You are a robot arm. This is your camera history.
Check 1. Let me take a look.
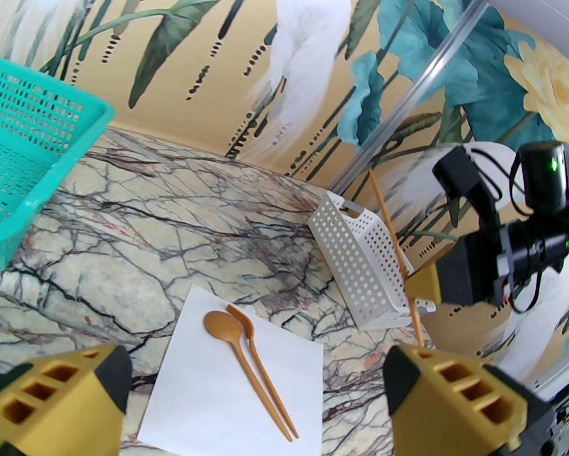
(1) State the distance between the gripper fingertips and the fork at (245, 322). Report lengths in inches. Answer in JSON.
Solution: {"result_in": 9.8}
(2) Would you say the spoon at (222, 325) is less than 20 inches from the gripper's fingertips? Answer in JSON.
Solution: {"result": true}
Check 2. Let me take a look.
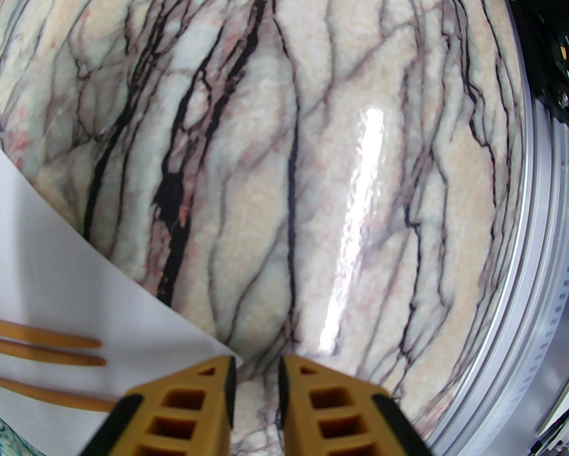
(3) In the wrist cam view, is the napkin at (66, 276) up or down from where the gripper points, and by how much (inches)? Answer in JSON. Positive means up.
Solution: {"up_in": 0.7}
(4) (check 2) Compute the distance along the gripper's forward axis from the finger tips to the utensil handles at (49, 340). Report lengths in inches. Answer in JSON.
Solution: {"result_in": 0.2}
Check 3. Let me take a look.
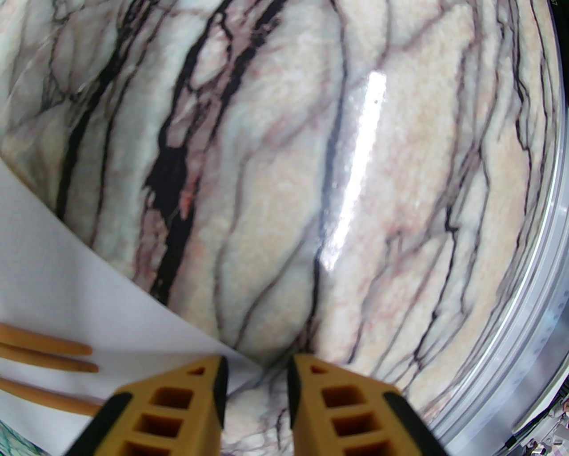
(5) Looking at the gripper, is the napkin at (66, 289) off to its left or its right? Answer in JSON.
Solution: {"result": "left"}
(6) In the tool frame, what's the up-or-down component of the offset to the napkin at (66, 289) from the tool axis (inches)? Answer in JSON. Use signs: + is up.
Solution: {"up_in": 1.0}
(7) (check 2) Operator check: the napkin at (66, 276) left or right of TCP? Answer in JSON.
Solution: {"result": "left"}
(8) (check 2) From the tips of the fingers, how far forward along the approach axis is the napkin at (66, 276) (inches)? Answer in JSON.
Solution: {"result_in": 0.8}
